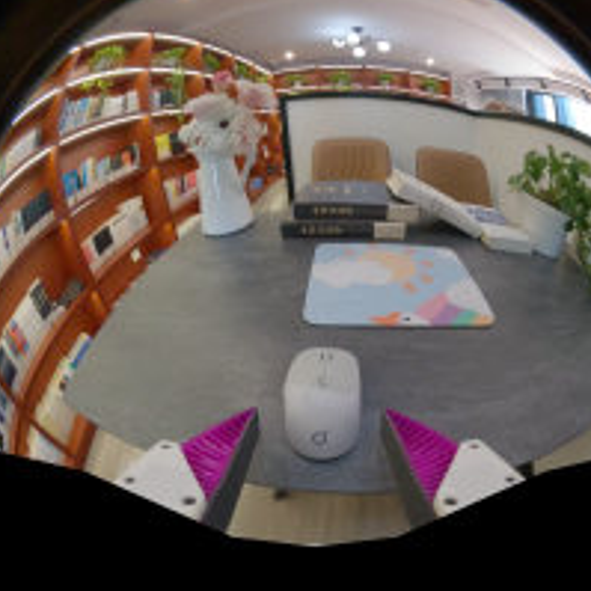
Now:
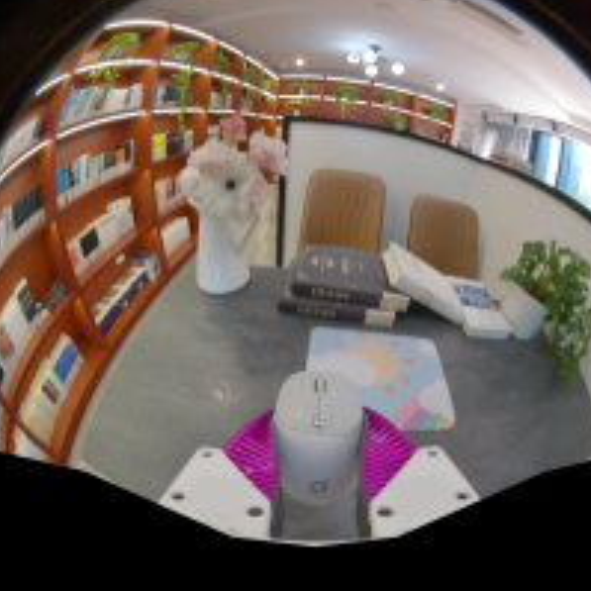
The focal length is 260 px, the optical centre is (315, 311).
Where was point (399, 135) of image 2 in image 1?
[393, 99]
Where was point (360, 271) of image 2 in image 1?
[364, 192]
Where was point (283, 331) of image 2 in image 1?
[287, 250]
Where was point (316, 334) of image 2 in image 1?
[322, 248]
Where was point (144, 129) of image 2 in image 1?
[145, 131]
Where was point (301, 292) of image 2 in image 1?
[303, 213]
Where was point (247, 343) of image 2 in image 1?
[249, 263]
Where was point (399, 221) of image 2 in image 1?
hidden
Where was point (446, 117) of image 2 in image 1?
[443, 90]
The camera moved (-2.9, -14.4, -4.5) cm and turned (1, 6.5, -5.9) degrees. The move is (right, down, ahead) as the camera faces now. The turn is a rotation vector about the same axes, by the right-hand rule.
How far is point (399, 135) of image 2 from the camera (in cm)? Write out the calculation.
Match in image 1: (393, 99)
Lens distortion: too large to triangulate
Depth ≈ 112.7 cm
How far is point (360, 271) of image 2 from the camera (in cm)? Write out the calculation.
Match in image 1: (364, 192)
Lens distortion: too large to triangulate
Depth ≈ 55.3 cm
